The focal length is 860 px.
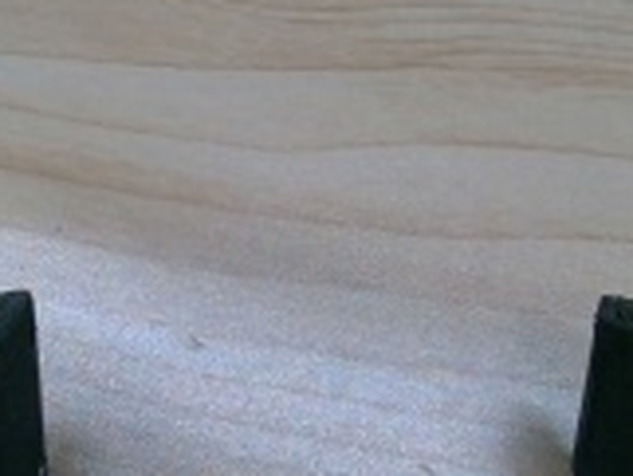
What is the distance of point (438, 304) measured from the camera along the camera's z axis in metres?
0.117

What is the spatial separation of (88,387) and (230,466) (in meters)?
0.021

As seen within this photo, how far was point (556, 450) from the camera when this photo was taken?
10.7 centimetres

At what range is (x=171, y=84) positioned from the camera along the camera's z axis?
0.448 feet

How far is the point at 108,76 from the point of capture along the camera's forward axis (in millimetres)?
137

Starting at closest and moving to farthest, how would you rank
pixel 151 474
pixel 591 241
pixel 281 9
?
pixel 151 474, pixel 591 241, pixel 281 9

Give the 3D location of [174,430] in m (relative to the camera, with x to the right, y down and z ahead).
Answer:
(-0.018, 0.024, 0.104)

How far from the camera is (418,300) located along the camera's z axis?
0.118m

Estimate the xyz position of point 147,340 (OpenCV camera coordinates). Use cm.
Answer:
(-2.2, 1.4, 11.1)

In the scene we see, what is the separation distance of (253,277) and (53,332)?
0.092ft

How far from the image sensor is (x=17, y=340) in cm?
8.4

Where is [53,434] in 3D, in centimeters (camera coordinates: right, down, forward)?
(-3.3, 2.4, 10.2)

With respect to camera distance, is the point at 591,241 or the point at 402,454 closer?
the point at 402,454

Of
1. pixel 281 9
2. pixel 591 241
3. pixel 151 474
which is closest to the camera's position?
pixel 151 474

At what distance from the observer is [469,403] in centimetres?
10.9

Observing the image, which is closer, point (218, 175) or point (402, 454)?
point (402, 454)

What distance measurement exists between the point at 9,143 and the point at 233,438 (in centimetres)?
5.8

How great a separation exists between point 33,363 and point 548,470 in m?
0.063

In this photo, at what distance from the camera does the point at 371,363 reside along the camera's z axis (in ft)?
0.366

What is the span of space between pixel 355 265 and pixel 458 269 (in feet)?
0.046

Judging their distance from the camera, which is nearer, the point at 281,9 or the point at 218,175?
the point at 218,175

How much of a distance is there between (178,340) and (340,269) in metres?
0.024

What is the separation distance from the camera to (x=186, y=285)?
11.6 cm
